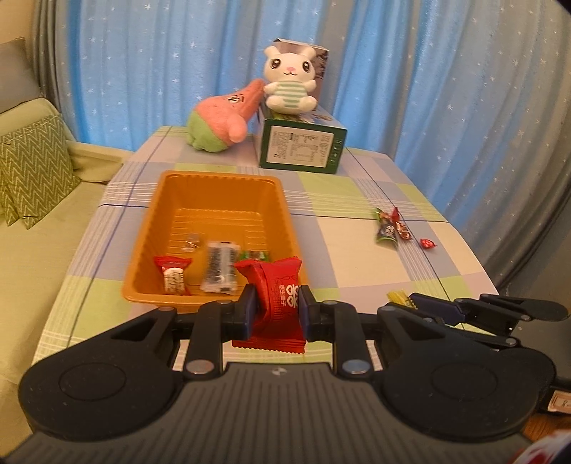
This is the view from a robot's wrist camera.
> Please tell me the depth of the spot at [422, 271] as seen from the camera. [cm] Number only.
44.9
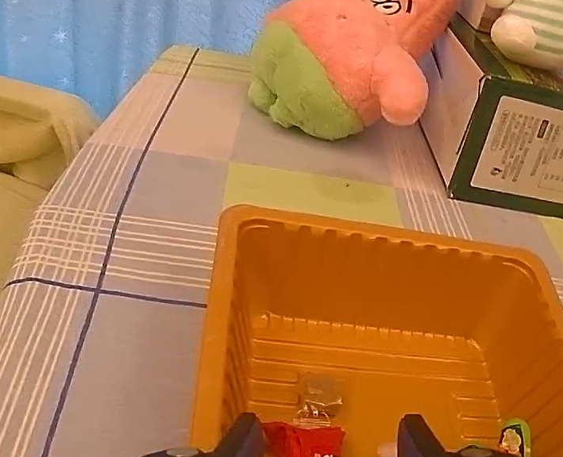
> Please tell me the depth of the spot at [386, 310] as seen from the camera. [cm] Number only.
38.1
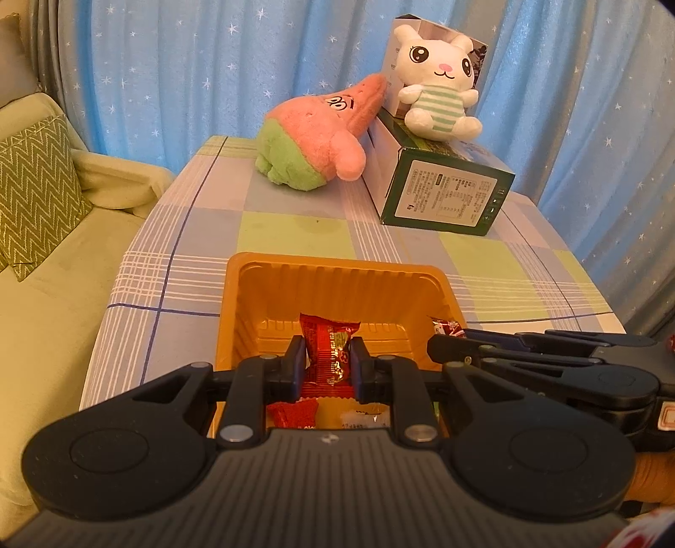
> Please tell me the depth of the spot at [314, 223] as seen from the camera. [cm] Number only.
43.2
